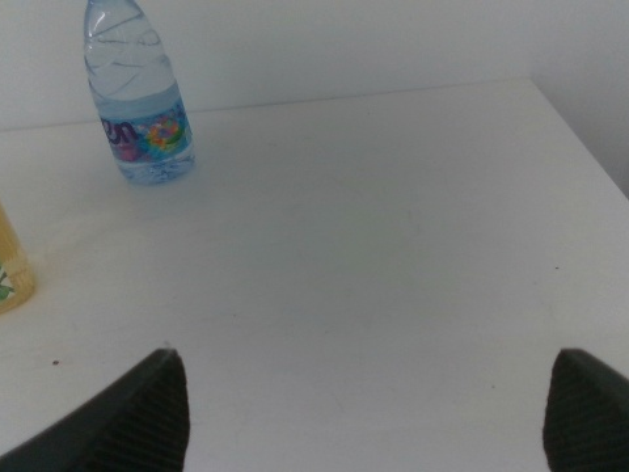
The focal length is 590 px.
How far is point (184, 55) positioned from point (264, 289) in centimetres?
31.6

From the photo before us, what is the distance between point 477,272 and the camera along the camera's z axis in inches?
14.39

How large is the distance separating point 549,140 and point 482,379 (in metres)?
0.279

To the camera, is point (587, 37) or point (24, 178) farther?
point (587, 37)

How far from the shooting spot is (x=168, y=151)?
485mm

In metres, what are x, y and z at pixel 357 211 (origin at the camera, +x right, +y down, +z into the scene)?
(0.031, -0.018, 0.435)

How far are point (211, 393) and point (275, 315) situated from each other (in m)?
0.064

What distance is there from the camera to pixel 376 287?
0.362 meters

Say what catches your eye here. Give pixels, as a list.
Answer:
- blue-capped water bottle [136, 97]

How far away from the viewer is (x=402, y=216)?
42.4 cm

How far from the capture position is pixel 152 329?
0.351 meters

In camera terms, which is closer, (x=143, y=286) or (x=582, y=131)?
(x=143, y=286)

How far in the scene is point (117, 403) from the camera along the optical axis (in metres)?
0.093

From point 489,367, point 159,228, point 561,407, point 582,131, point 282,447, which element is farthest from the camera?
point 582,131

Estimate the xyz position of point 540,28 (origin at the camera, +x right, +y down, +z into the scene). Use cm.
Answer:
(22.2, -20.4, 58.0)

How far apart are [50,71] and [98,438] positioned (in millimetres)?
594

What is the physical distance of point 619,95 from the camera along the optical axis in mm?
623

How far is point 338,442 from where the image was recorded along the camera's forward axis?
10.77 inches
